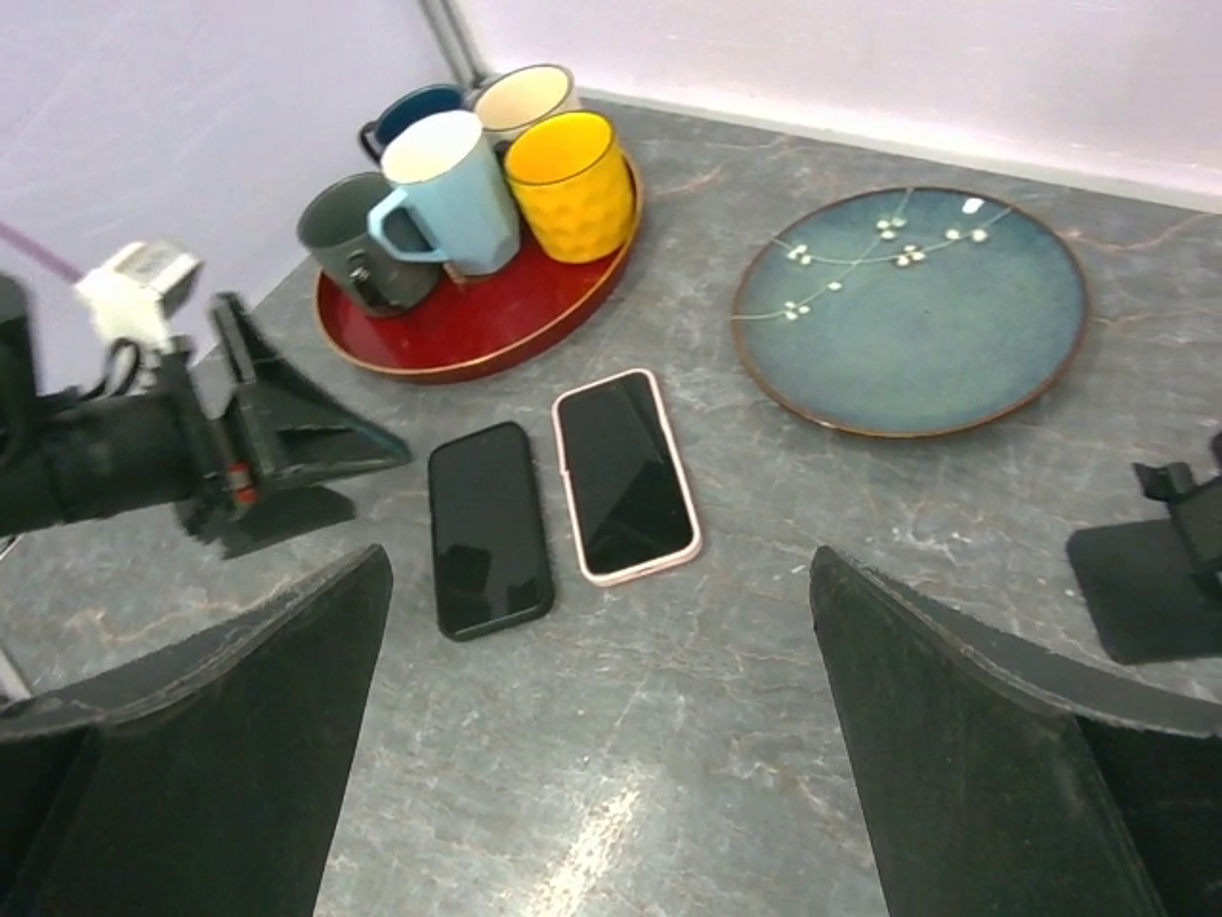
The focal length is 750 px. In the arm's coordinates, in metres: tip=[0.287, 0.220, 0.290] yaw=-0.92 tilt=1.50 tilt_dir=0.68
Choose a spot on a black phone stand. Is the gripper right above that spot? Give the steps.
Black phone stand: at (1148, 574)
Where the gripper would land: (756, 819)
Offset right in the image ≈ 0.207 m
Offset up in the image ≈ 0.098 m
Image right, in the arm's axes = (cos(yaw), sin(yaw)) = (cos(-0.92), sin(-0.92)) = (0.606, -0.796)
Image up, in the arm's axes = (-sin(yaw), cos(yaw)) = (0.796, 0.606)
Move = offset right * image right + offset up * image up = 0.207 * (0.606, -0.796) + 0.098 * (0.796, 0.606) = (0.203, -0.105) m
New position = tip + move = (0.287, 0.220) + (0.203, -0.105) = (0.490, 0.115) m
Length of the move = sqrt(0.203^2 + (-0.105)^2) = 0.229 m
Lined up (within 0.02 m)? 0.229 >= 0.02, so no
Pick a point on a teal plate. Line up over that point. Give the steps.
Teal plate: at (909, 310)
Where the gripper would land: (756, 819)
Offset right in the image ≈ 0.138 m
Offset up in the image ≈ 0.296 m
Image right, in the arm's axes = (cos(yaw), sin(yaw)) = (cos(-0.92), sin(-0.92)) = (0.606, -0.796)
Image up, in the arm's axes = (-sin(yaw), cos(yaw)) = (0.796, 0.606)
Move = offset right * image right + offset up * image up = 0.138 * (0.606, -0.796) + 0.296 * (0.796, 0.606) = (0.319, 0.070) m
New position = tip + move = (0.287, 0.220) + (0.319, 0.070) = (0.606, 0.290) m
Length of the move = sqrt(0.319^2 + 0.070^2) = 0.327 m
Lined up to begin with (within 0.02 m)? 0.327 >= 0.02, so no
